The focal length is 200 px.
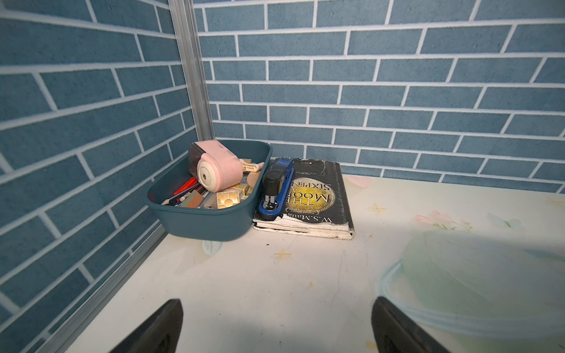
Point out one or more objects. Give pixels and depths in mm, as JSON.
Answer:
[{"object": "book", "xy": [317, 195], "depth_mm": 342}, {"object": "blue tray", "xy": [211, 220], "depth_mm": 256}]

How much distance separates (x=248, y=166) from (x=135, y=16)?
277 mm

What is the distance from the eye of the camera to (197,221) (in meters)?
0.259

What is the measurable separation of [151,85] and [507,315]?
569 millimetres

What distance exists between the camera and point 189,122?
0.455 metres

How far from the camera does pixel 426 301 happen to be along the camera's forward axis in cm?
21.5

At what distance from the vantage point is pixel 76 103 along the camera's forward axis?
0.806ft

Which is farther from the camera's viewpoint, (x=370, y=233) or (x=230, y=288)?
(x=370, y=233)

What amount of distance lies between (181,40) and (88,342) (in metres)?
0.447

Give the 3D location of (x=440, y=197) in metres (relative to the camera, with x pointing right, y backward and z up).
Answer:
(0.309, -0.369, -0.014)

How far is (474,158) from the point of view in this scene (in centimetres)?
40.2

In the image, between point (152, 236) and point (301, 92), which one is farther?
point (301, 92)

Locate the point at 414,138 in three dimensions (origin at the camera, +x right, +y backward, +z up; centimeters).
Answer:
(28.9, -41.1, 9.8)

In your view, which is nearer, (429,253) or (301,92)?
(429,253)

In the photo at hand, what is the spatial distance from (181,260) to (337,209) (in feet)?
0.770

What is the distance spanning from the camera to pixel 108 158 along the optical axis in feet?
0.952

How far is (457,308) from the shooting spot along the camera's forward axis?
0.685 ft

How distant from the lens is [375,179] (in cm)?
42.1
